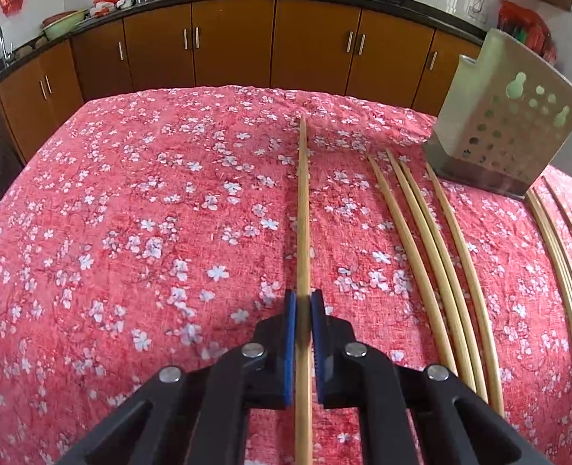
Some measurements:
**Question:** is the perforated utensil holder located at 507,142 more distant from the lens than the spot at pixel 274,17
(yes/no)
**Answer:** No.

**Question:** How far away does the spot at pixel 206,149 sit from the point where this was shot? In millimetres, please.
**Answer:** 198 mm.

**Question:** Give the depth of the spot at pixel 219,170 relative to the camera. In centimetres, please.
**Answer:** 18.3 cm.

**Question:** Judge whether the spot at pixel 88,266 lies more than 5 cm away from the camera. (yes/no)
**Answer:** Yes.

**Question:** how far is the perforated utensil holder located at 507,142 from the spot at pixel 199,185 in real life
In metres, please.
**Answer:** 0.248 m.

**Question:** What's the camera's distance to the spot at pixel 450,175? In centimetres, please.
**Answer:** 19.9 cm.

